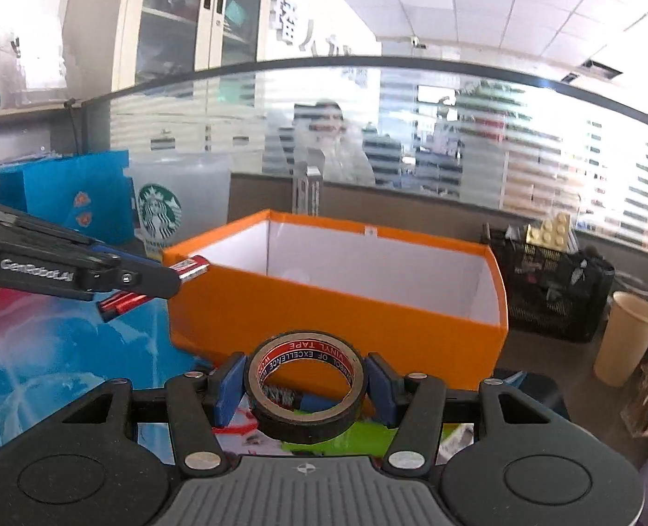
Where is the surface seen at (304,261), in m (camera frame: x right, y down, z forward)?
(-0.025, -0.002, 0.457)

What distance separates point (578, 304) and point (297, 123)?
0.524 meters

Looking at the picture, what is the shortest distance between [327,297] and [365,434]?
10.3cm

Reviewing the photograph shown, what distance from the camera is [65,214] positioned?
0.454m

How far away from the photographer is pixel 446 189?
0.505m

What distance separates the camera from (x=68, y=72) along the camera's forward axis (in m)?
0.744

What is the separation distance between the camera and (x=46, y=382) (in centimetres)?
23.5

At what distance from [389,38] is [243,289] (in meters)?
5.151

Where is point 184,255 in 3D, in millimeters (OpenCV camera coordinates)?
(-132, -8, 310)

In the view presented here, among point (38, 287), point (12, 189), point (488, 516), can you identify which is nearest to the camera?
point (488, 516)

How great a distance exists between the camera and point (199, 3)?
941mm

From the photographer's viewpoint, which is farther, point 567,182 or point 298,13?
point 298,13

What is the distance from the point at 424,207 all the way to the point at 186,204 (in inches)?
13.68

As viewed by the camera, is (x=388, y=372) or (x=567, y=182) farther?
(x=567, y=182)

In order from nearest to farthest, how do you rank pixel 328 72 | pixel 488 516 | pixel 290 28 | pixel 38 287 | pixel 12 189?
pixel 488 516 → pixel 38 287 → pixel 12 189 → pixel 328 72 → pixel 290 28

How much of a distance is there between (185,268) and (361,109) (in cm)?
42.7

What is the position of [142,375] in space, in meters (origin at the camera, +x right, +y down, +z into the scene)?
(-0.167, 0.103, 0.275)

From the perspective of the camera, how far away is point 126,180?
0.600 metres

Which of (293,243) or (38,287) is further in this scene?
(293,243)

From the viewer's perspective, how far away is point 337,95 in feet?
1.724

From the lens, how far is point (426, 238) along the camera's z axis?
1.286 feet

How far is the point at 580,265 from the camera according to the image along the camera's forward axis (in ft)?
1.289

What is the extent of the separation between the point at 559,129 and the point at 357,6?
12.705 feet
